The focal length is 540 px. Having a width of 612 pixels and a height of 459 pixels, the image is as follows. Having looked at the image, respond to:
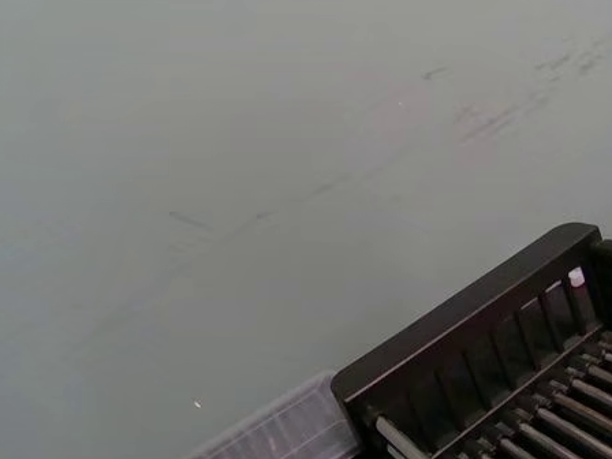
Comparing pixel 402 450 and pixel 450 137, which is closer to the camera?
pixel 402 450

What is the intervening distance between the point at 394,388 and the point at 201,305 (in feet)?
0.599

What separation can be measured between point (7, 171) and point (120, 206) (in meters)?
0.078

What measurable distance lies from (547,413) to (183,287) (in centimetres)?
28.8

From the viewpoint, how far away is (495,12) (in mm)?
440

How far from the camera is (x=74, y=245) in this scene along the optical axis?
421mm

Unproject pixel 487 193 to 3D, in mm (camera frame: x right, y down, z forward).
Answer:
(173, -34, 505)

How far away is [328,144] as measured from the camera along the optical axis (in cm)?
43.8

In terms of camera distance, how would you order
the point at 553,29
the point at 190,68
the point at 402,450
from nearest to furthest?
the point at 402,450
the point at 190,68
the point at 553,29

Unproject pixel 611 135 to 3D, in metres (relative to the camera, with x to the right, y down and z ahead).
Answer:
(0.319, -0.097, 0.535)

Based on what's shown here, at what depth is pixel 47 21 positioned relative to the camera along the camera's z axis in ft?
1.160

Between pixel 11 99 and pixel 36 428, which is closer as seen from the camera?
pixel 11 99

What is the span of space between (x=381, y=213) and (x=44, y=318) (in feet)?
0.932

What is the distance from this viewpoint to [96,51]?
368mm

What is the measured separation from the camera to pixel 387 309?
1.704 ft

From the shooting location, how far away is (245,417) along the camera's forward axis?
0.510m

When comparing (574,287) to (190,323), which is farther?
(190,323)

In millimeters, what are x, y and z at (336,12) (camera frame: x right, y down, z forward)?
(23, -162, 394)

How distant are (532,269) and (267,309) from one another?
0.227m

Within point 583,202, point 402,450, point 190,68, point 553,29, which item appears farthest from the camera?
point 583,202

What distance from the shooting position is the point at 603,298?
386 millimetres

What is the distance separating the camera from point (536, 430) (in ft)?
1.156

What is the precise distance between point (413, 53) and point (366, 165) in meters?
0.100
